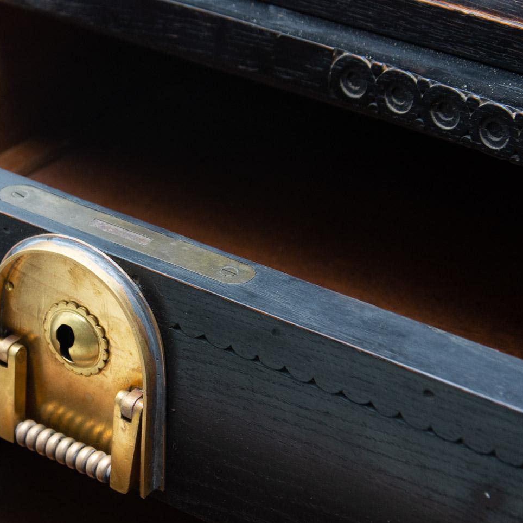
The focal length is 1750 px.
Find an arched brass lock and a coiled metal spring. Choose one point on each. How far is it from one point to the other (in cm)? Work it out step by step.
Arched brass lock: at (76, 362), depth ~ 61.9 cm
Coiled metal spring: at (65, 450), depth ~ 63.3 cm
Gap across the image ~ 3.2 cm
Depth gap = 63.3 - 61.9 = 1.4 cm
Straight-line distance = sqrt(gap across the image**2 + depth gap**2) = sqrt(3.2**2 + 1.4**2) = 3.5 cm
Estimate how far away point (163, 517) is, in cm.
73.8
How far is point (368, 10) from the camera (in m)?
0.674
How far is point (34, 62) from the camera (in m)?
0.850
